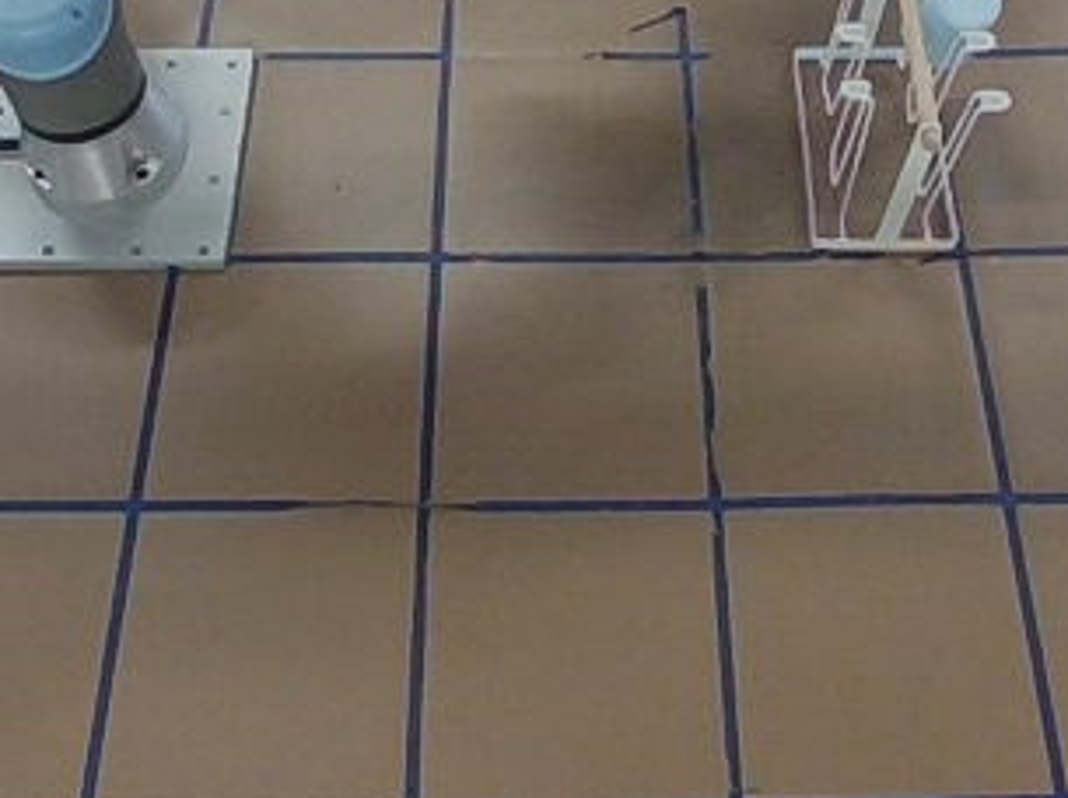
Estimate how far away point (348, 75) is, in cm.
128.7
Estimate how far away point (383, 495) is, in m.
1.07
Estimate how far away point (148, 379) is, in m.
1.12
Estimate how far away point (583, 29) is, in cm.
131.4
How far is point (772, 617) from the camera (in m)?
1.01
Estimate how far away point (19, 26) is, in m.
1.02
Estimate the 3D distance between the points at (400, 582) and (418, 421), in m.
0.14
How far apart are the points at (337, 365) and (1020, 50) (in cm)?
74.4
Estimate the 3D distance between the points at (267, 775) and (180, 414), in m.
0.32
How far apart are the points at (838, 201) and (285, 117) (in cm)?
53.7
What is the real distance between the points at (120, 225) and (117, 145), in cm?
7.8
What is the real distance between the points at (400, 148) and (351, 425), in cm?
29.4
